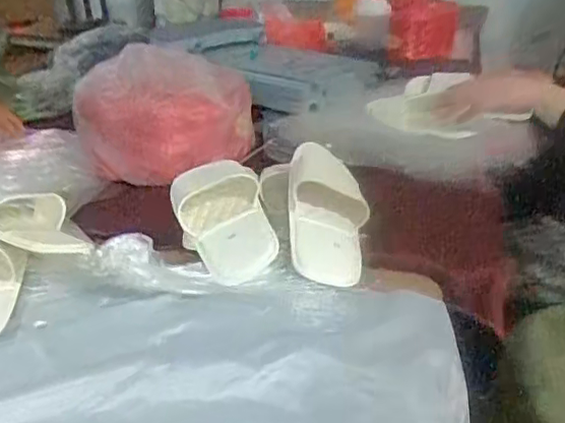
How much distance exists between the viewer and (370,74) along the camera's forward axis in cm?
130.9

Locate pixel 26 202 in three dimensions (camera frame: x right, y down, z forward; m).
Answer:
(-0.367, -0.012, 0.832)

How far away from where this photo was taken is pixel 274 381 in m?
0.544

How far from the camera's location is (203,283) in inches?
26.57

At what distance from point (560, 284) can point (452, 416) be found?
0.514 meters

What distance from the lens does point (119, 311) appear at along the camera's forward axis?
65.6cm

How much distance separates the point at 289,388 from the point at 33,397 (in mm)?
242

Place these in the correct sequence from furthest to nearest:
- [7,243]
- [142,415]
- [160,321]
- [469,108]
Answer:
[469,108] → [7,243] → [160,321] → [142,415]

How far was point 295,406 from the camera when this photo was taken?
0.519 meters

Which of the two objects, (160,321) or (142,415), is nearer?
(142,415)

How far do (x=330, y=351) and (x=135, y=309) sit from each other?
0.230 meters

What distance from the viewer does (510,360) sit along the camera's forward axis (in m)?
0.753

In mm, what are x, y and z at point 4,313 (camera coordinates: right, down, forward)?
(-309, 114, 645)

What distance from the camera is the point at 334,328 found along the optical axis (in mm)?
600

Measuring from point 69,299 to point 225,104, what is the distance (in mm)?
424

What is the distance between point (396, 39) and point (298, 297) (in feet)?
4.246

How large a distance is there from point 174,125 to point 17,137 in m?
0.422

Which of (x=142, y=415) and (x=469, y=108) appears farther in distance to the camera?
(x=469, y=108)

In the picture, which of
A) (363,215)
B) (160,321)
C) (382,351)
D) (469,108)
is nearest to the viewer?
(382,351)

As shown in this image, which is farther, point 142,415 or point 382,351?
point 382,351

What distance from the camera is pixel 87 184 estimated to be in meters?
0.942

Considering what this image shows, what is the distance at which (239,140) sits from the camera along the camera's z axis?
1040 mm

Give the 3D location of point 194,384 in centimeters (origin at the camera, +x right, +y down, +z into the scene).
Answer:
(-8.2, 16.2, 54.1)
